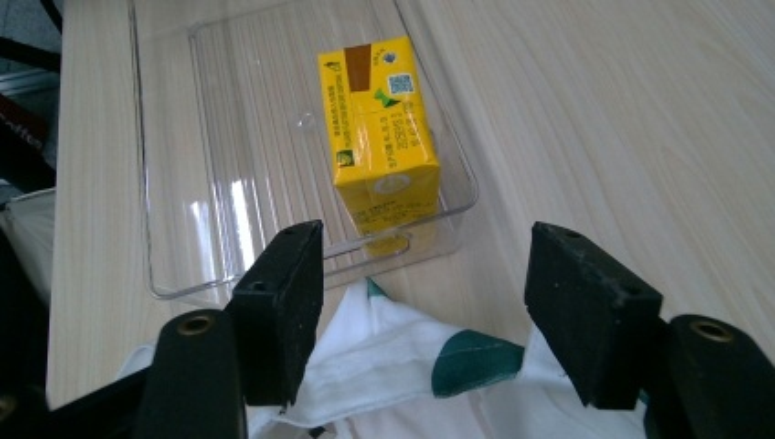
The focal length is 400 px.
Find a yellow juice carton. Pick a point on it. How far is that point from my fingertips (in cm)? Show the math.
Where the fingertips would meet: at (418, 242), depth ≈ 11.2 cm
Yellow juice carton: at (382, 156), depth ≈ 14.8 cm
Forward = object depth − fingertip depth = 14.8 − 11.2 = 3.6 cm
Right of the fingertips ≈ -1.0 cm
Down from the fingertips ≈ -3.0 cm
Total distance = √(forward² + right² + down²) = √(3.6² + (-1.0)² + (-3.0)²) = 4.8 cm
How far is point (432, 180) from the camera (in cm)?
15.8
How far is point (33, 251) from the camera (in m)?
0.36
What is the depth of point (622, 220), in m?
0.25
